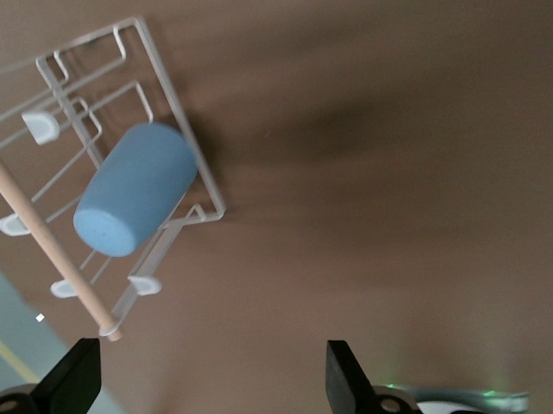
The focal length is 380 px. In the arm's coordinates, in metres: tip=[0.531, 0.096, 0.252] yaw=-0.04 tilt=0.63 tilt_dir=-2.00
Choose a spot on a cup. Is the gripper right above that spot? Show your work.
Cup: at (135, 203)
Going straight down, the gripper lands at: (300, 104)
Offset right in the picture ≈ -0.106 m
Offset up in the picture ≈ -0.032 m
Picture right, in the arm's axes = (cos(yaw), sin(yaw)) = (cos(-0.04), sin(-0.04)) = (0.999, -0.040)
Picture up, in the arm's axes = (-sin(yaw), cos(yaw)) = (0.040, 0.999)
Move = offset right × picture right + offset up × picture up = -0.106 × (0.999, -0.040) + (-0.032) × (0.040, 0.999) = (-0.107, -0.028) m
Target = tip + move = (0.531, 0.096) + (-0.107, -0.028) = (0.424, 0.068) m
Distance to move = √((-0.107)² + (-0.028)²) = 0.111 m
Lined up (within 0.02 m)? 0.111 ≥ 0.02, so no
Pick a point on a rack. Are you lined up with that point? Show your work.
Rack: at (179, 120)
Going straight down, the gripper lands at: (300, 104)
Offset right in the picture ≈ -0.124 m
Offset up in the picture ≈ -0.028 m
Picture right, in the arm's axes = (cos(yaw), sin(yaw)) = (cos(-0.04), sin(-0.04)) = (0.999, -0.040)
Picture up, in the arm's axes = (-sin(yaw), cos(yaw)) = (0.040, 0.999)
Move = offset right × picture right + offset up × picture up = -0.124 × (0.999, -0.040) + (-0.028) × (0.040, 0.999) = (-0.125, -0.023) m
Target = tip + move = (0.531, 0.096) + (-0.125, -0.023) = (0.406, 0.073) m
Distance to move = √((-0.125)² + (-0.023)²) = 0.127 m
Lined up (within 0.02 m)? 0.127 ≥ 0.02, so no
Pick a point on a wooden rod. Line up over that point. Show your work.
Wooden rod: at (19, 207)
Going straight down, the gripper lands at: (300, 104)
Offset right in the picture ≈ -0.181 m
Offset up in the picture ≈ -0.024 m
Picture right, in the arm's axes = (cos(yaw), sin(yaw)) = (cos(-0.04), sin(-0.04)) = (0.999, -0.040)
Picture up, in the arm's axes = (-sin(yaw), cos(yaw)) = (0.040, 0.999)
Move = offset right × picture right + offset up × picture up = -0.181 × (0.999, -0.040) + (-0.024) × (0.040, 0.999) = (-0.182, -0.017) m
Target = tip + move = (0.531, 0.096) + (-0.182, -0.017) = (0.349, 0.079) m
Distance to move = √((-0.182)² + (-0.017)²) = 0.183 m
Already lined up (within 0.02 m)? 0.183 ≥ 0.02, so no
